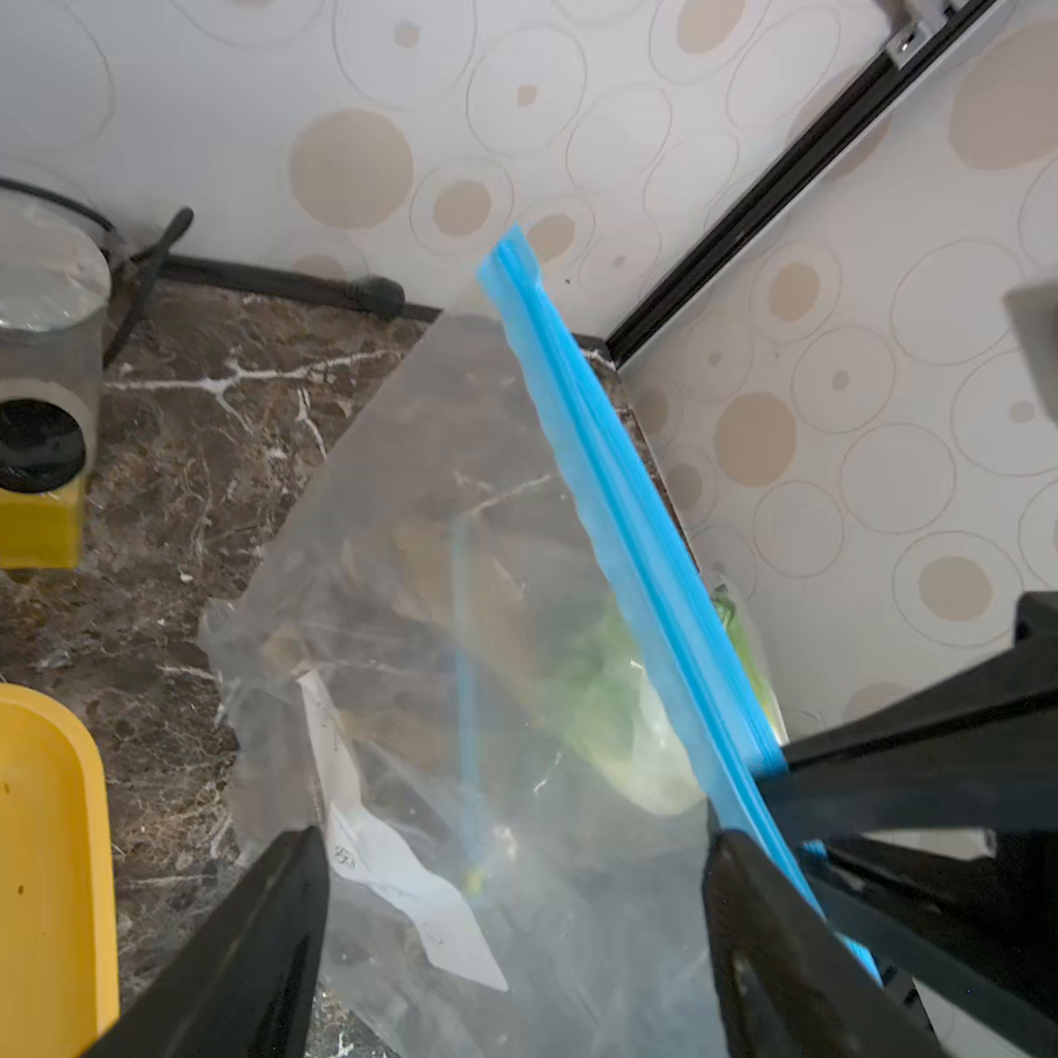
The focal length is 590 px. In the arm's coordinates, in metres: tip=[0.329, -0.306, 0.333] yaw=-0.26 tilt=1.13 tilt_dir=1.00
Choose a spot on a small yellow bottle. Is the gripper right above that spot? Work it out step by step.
Small yellow bottle: pixel (27, 496)
Where the gripper would land: (186, 911)
Error right in the image ≈ -0.124 m
Error up in the image ≈ 0.155 m
Image right, in the arm's axes = (cos(yaw), sin(yaw)) = (cos(-0.26), sin(-0.26)) = (0.966, -0.257)
Image up, in the arm's axes = (-sin(yaw), cos(yaw)) = (0.257, 0.966)
Move = error right × image right + error up × image up = -0.124 × (0.966, -0.257) + 0.155 × (0.257, 0.966) = (-0.080, 0.182) m
Target = tip + move = (0.329, -0.306) + (-0.080, 0.182) = (0.249, -0.124) m
Length of the move = √((-0.080)² + 0.182²) = 0.199 m
Lined up (within 0.02 m)? 0.199 ≥ 0.02, so no
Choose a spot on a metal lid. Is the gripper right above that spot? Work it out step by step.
Metal lid: pixel (13, 301)
Where the gripper would land: (186, 911)
Error right in the image ≈ -0.145 m
Error up in the image ≈ 0.204 m
Image right, in the arm's axes = (cos(yaw), sin(yaw)) = (cos(-0.26), sin(-0.26)) = (0.966, -0.257)
Image up, in the arm's axes = (-sin(yaw), cos(yaw)) = (0.257, 0.966)
Move = error right × image right + error up × image up = -0.145 × (0.966, -0.257) + 0.204 × (0.257, 0.966) = (-0.088, 0.234) m
Target = tip + move = (0.329, -0.306) + (-0.088, 0.234) = (0.241, -0.072) m
Length of the move = √((-0.088)² + 0.234²) = 0.250 m
Lined up (within 0.02 m)? 0.250 ≥ 0.02, so no
